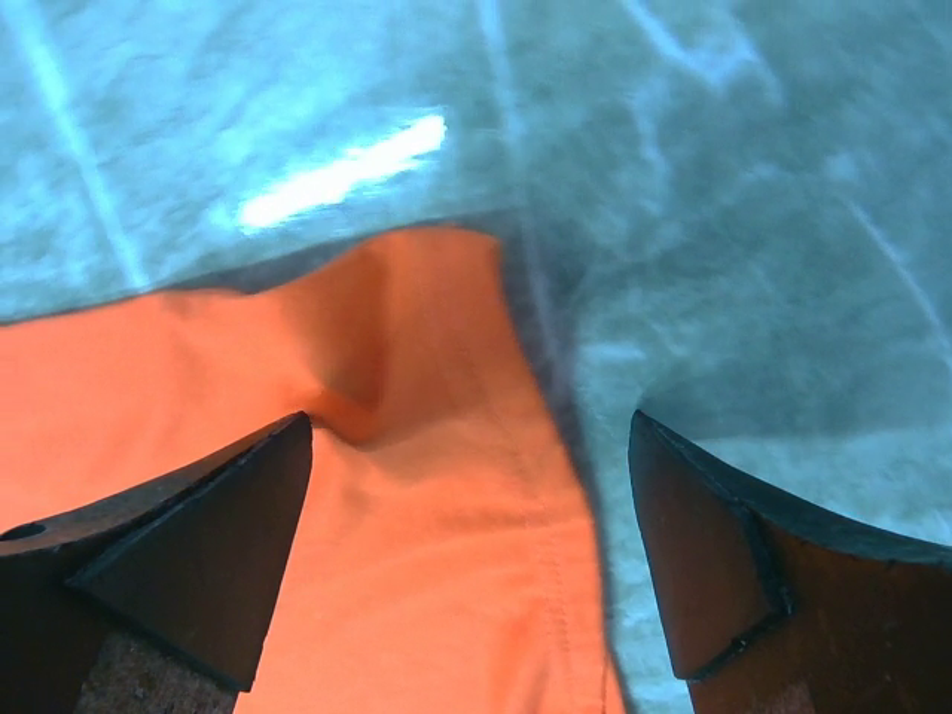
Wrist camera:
the orange cloth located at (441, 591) camera depth (centimeters) = 20.1
lateral move to align with the orange cloth (centimeters) = 1.1 left
